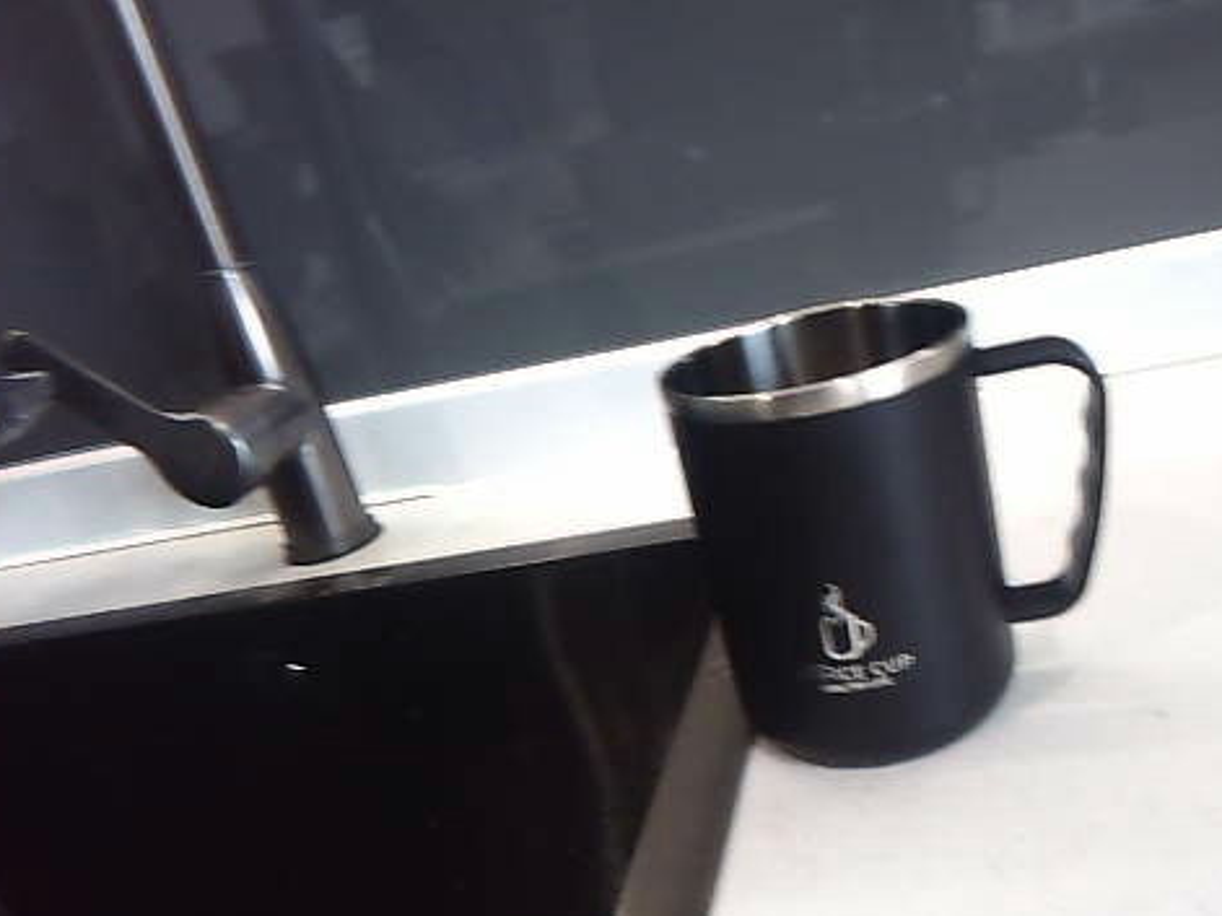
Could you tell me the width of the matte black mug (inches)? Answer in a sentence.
A gripper closing on the matte black mug needs an opening of about 4.3 inches.
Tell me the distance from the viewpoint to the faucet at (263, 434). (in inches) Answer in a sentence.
The image puts the faucet at (263, 434) at a depth of 20.9 inches.
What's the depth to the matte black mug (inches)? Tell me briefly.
The matte black mug sits 11.0 inches from the camera.
